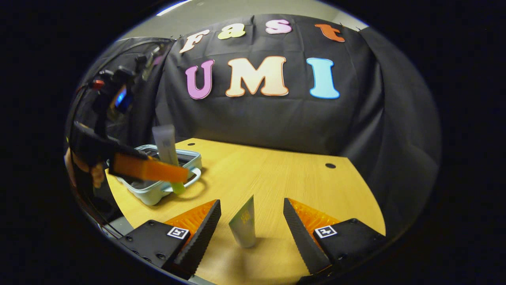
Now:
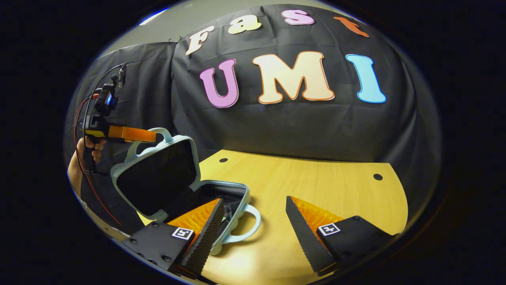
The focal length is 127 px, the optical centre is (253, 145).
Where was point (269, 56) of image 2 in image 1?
[242, 59]
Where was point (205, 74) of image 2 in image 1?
[190, 70]
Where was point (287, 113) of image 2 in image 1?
[247, 105]
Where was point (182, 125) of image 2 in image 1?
[162, 113]
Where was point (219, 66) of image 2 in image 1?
[202, 65]
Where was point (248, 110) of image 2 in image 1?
[217, 101]
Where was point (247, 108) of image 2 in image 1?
[217, 100]
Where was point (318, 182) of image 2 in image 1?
[263, 161]
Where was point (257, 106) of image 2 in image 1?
[224, 99]
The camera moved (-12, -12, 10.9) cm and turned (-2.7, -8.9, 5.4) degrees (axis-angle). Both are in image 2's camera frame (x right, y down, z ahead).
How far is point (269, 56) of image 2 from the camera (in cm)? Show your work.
Match in image 1: (242, 59)
Lens distortion: too large to triangulate
Depth by eye ~ 48.6 cm
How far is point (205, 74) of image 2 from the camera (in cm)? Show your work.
Match in image 1: (190, 70)
Lens distortion: too large to triangulate
Depth by eye ~ 65.0 cm
